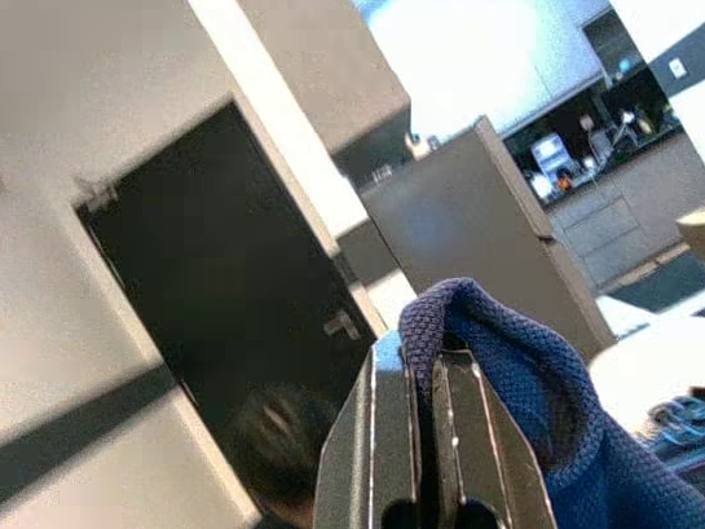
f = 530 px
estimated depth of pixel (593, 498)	8.8cm
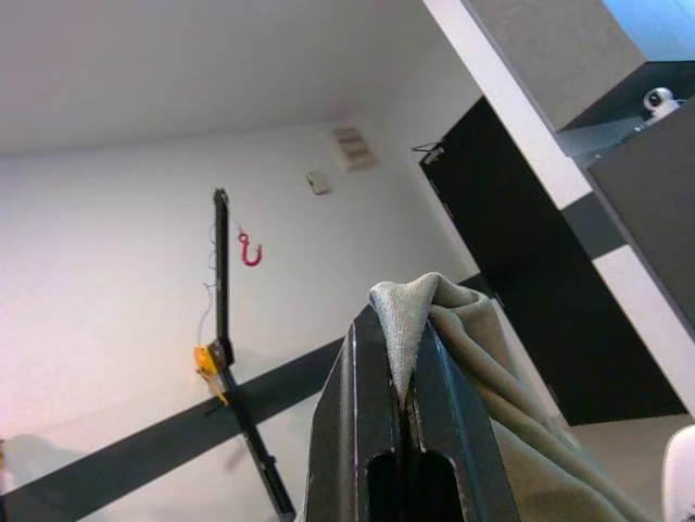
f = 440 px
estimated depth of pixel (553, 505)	8.4cm
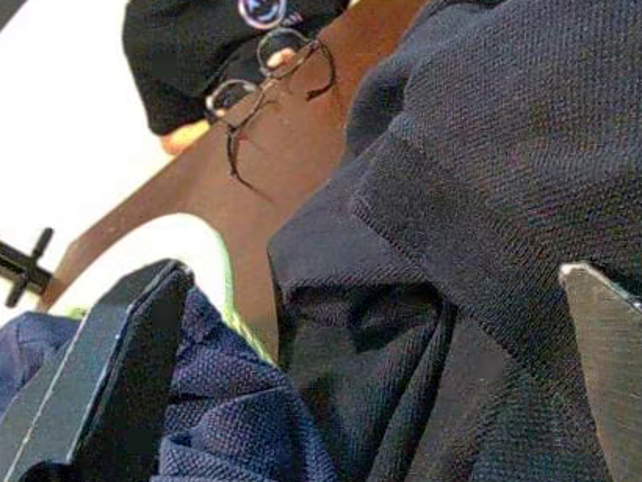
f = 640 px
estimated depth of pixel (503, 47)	12.1cm
